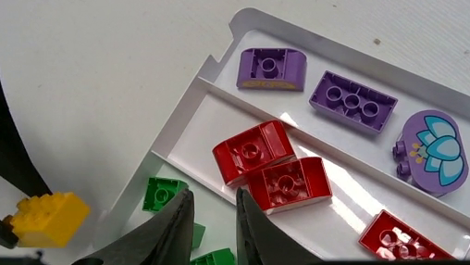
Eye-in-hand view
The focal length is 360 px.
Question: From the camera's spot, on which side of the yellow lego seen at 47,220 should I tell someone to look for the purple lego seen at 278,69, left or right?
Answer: right

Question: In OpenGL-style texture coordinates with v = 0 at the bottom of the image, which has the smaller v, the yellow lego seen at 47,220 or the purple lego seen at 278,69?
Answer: the yellow lego

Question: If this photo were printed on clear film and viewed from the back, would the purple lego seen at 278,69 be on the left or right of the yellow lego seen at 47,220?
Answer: left

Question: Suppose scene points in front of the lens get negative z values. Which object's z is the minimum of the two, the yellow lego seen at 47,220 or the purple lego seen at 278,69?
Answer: the purple lego

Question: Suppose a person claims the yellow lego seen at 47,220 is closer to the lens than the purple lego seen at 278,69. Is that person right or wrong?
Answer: right

